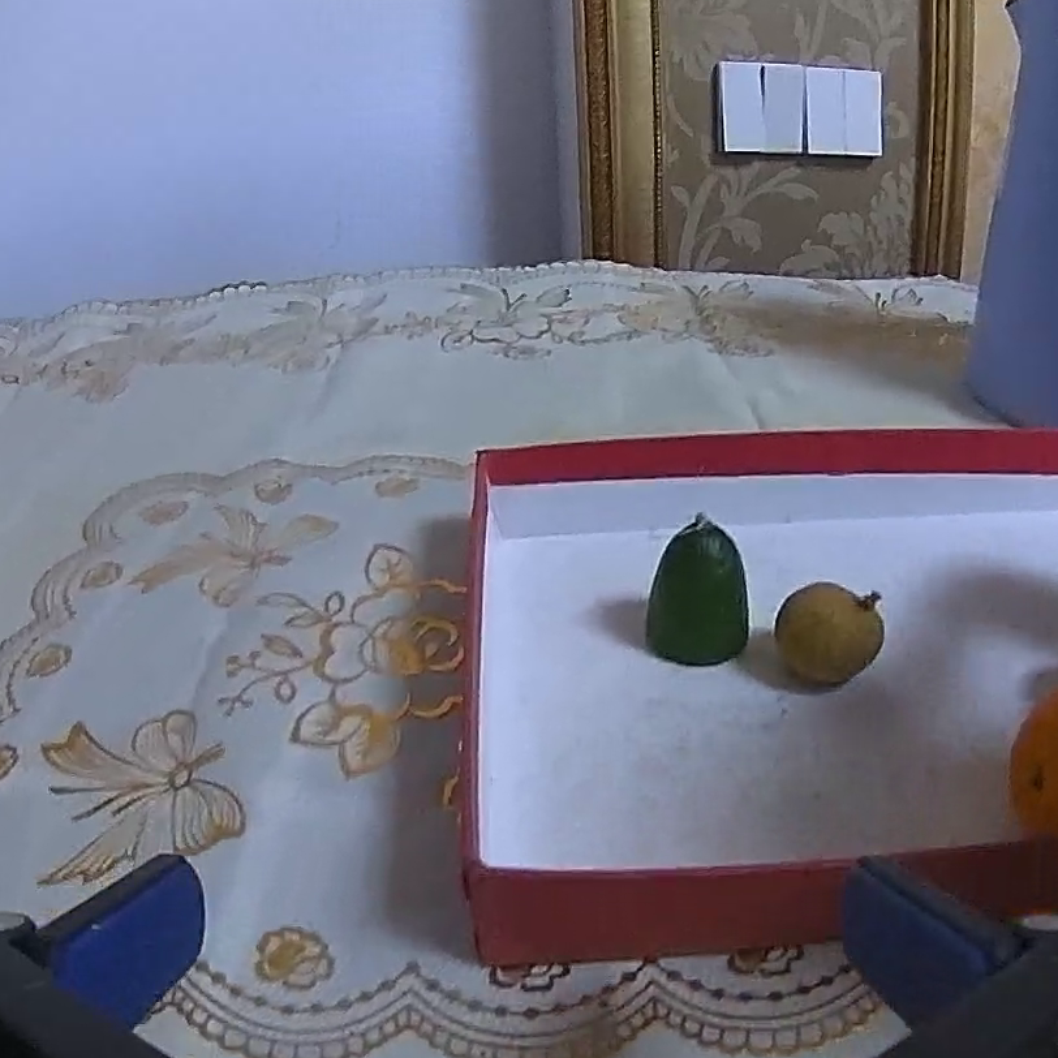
Tell me how far it is between the red tray at column 649, row 805 and the dark green fruit at column 699, row 583. Measure in centimeters. -> approx. 6.8 centimetres
How wide is the dark green fruit at column 699, row 583, so I know how far to open the claw? Measure in centimeters. -> approx. 2.7 centimetres
How big is the dark green fruit at column 699, row 583 along its longest side? Measure in centimeters. -> approx. 4.3 centimetres
